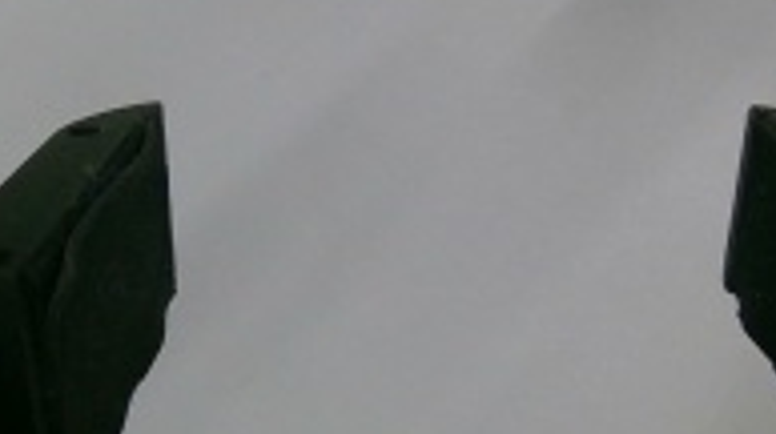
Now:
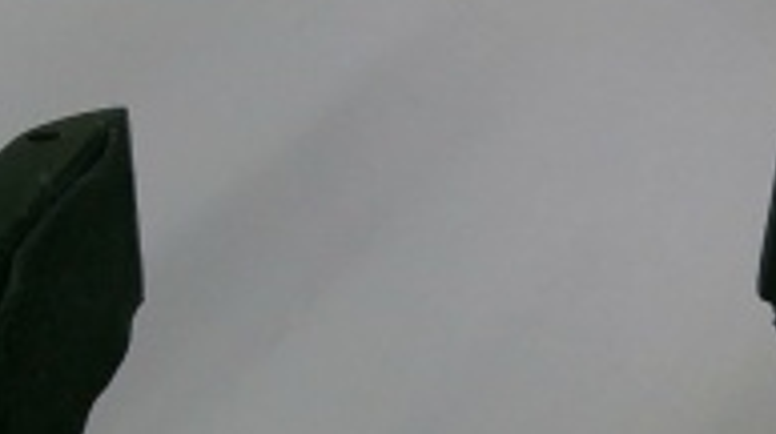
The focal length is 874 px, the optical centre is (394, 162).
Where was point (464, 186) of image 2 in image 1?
[430, 223]
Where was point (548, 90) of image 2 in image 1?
[513, 126]
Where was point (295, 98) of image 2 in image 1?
[265, 142]
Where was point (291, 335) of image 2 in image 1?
[263, 373]
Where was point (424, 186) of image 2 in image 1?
[391, 225]
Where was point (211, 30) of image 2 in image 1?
[182, 78]
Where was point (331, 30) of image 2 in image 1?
[299, 74]
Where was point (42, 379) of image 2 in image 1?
on the gripper
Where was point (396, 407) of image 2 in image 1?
out of view
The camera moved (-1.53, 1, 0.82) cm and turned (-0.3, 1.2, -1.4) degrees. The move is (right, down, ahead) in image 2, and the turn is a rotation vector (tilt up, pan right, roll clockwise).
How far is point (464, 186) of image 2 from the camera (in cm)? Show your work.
Match in image 1: (430, 223)
Lens distortion: small
With the camera's turn undone = (430, 223) rotated by (0.3, -1.2, 1.4) degrees = (410, 219)
Disparity in x = 410 - 464 = -54 px
Pixels from centre = 410 - 394 = 16 px
Depth = (focal length * move right - pixels from centre * move ahead) / disparity = (874 * (-1.53) - 16 * 0.82) / (-54) = (-1337.22 - 13.12) / (-54) = -1350.34 / (-54) = 25.0 cm
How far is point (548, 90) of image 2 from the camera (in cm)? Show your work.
Match in image 1: (513, 126)
Lens distortion: small
With the camera's turn undone = (513, 126) rotated by (0.3, -1.2, 1.4) degrees = (495, 124)
Disparity in x = 495 - 548 = -53 px
Pixels from centre = 495 - 394 = 101 px
Depth = (focal length * move right - pixels from centre * move ahead) / disparity = (874 * (-1.53) - 101 * 0.82) / (-53) = (-1337.22 - 82.82) / (-53) = -1420.04 / (-53) = 26.8 cm
